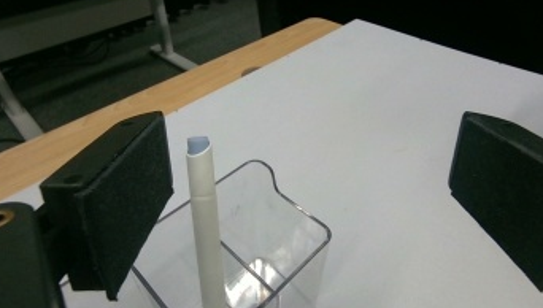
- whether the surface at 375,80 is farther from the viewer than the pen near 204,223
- Yes
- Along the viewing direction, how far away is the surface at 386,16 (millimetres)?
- The depth is 1031 millimetres.
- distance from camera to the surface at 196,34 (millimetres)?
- It's about 2157 millimetres away.
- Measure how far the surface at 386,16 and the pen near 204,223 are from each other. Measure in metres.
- It comes to 1.052 metres.
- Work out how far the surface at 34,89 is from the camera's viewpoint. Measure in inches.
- Roughly 67.3 inches from the viewpoint.
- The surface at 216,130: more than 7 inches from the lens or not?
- Yes
